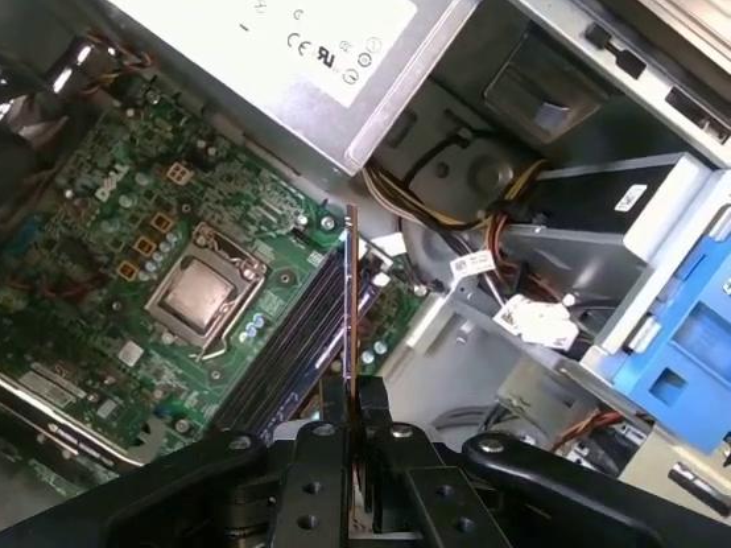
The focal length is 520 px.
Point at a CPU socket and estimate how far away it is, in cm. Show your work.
Position in the image: (210, 284)
Endpoints: (176, 334), (236, 244)
Span in pixels = √((236 − 176)² + (334 − 244)²) = 108 px
Actual span ≈ 6.7 cm
Distance = focal length × actual span ÷ span in pixels = 520 × 6.7 ÷ 108 = 32.3 cm
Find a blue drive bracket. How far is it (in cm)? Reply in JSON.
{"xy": [676, 379], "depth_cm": 18.2}
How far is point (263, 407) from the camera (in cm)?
32.5
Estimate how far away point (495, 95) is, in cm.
18.5
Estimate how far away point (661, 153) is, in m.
0.203
